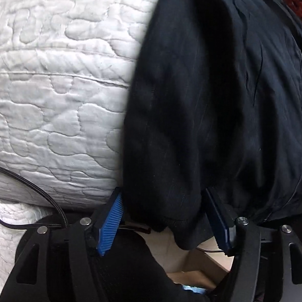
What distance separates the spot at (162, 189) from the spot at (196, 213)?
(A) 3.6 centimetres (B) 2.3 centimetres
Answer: A
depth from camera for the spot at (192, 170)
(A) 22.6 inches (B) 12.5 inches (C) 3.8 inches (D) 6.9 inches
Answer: C
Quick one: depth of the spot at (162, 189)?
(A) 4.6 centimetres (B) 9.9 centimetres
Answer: B
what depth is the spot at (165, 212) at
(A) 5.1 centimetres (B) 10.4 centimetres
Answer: B
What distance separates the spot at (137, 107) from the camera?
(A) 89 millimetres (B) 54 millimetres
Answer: A
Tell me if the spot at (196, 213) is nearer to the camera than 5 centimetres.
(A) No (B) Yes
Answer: A
